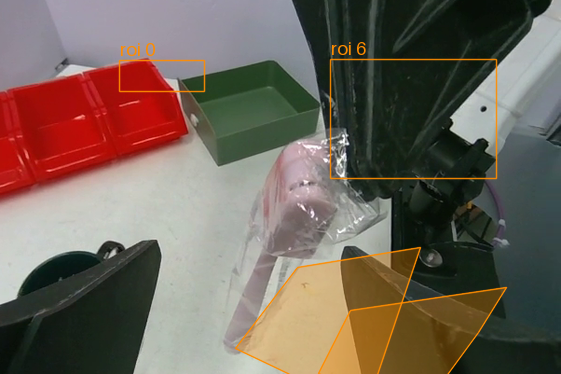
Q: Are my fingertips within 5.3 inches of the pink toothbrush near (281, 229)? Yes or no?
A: Yes.
